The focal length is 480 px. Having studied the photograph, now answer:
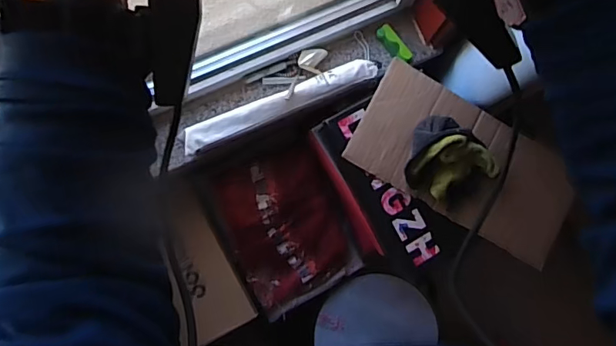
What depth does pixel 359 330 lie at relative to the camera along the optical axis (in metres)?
1.059

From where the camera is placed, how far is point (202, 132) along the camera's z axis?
812 mm

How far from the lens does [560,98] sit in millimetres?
264

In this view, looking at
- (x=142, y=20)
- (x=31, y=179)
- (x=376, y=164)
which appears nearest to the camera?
(x=31, y=179)

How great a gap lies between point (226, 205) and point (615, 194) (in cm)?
77.4

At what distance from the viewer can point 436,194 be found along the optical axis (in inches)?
29.35

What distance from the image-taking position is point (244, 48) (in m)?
0.822

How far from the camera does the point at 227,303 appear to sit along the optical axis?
94.7cm

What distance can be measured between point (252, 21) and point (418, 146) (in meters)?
0.373

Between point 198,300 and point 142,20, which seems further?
point 198,300

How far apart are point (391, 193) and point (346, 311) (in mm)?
413

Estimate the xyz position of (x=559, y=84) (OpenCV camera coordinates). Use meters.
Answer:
(0.140, -0.049, 0.262)

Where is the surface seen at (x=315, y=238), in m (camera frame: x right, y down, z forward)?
(0.016, 0.137, 0.999)

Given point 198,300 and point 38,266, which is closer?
point 38,266

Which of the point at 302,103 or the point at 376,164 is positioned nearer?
the point at 376,164

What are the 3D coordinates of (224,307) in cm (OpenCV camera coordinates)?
(-16.2, 26.2, 94.6)

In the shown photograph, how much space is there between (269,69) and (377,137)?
23.5cm

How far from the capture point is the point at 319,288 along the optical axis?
3.361ft

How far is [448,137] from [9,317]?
60.1 centimetres

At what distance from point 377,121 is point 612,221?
1.702 ft

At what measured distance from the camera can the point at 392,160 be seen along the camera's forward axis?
2.493 feet

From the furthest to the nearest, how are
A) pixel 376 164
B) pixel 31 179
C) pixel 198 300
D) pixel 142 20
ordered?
pixel 198 300
pixel 376 164
pixel 142 20
pixel 31 179

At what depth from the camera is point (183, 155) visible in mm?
816
